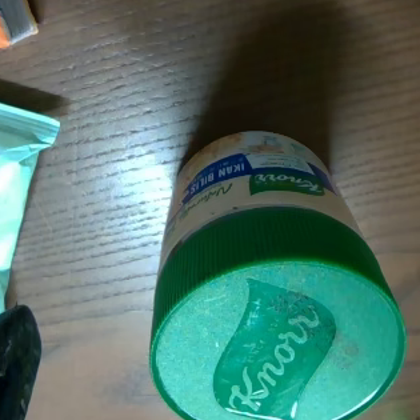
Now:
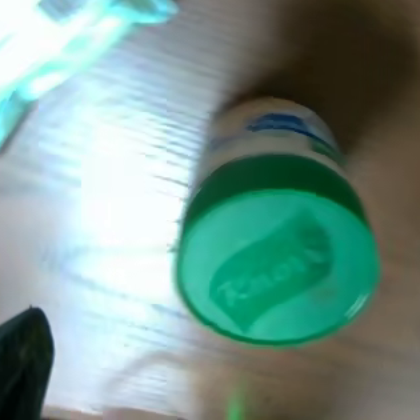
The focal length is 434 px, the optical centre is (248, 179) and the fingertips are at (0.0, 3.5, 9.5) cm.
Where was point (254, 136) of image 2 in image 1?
[187, 210]
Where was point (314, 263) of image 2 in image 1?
[311, 328]
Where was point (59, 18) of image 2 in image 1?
out of view
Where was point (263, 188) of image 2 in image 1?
[199, 282]
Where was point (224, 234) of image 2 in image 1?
[193, 343]
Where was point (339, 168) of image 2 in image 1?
[300, 191]
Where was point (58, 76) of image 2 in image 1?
[6, 242]
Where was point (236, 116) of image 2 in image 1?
[184, 184]
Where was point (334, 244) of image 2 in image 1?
[321, 300]
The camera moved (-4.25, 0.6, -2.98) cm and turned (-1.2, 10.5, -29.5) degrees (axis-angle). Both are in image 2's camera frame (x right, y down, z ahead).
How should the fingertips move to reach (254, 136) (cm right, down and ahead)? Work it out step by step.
Same point in image 1: (187, 210)
Lens distortion: small
Corrected for the turn = (187, 210) rotated by (1.2, -10.5, 29.5) degrees = (101, 146)
Disparity in x = 101 - 254 = -153 px
Pixels from centre = 101 - 248 = -147 px
Depth = (focal length * move right - pixels from centre * move ahead) / disparity = (434 * (-4.25) - (-147) * (-2.98)) / (-153) = (-1844.5 - 438.06) / (-153) = -2282.56 / (-153) = 14.9 cm
Right of the camera = (x - centre x) * depth / focal length = (254 - 248) * 14.9 / 434 = 0.2 cm
Down from the camera = (y - centre y) * depth / focal length = (136 - 179) * 14.9 / 434 = -1.5 cm
From the fingertips = (right, down, depth) - fingertips = (0.2, -1.5, 14.9) - (0.0, 3.5, 9.5) = (0.2, -5.0, 5.4) cm
Would the fingertips close on that exact spot? no
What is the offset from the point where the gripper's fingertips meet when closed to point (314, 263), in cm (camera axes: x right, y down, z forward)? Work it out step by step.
Same point in image 1: (311, 328)
Lens distortion: small
Corrected for the turn = (311, 328) rotated by (1.2, -10.5, 29.5) degrees = (155, 311)
Disparity in x = 155 - 314 = -159 px
Pixels from centre = 155 - 248 = -93 px
Depth = (focal length * move right - pixels from centre * move ahead) / disparity = (434 * (-4.25) - (-93) * (-2.98)) / (-159) = (-1844.5 - 277.14) / (-159) = -2121.64 / (-159) = 13.3 cm
Right of the camera = (x - centre x) * depth / focal length = (314 - 248) * 13.3 / 434 = 2.0 cm
Down from the camera = (y - centre y) * depth / focal length = (263 - 179) * 13.3 / 434 = 2.6 cm
From the fingertips = (right, down, depth) - fingertips = (2.0, 2.6, 13.3) - (0.0, 3.5, 9.5) = (2.0, -0.9, 3.8) cm
Would the fingertips close on that exact spot? no
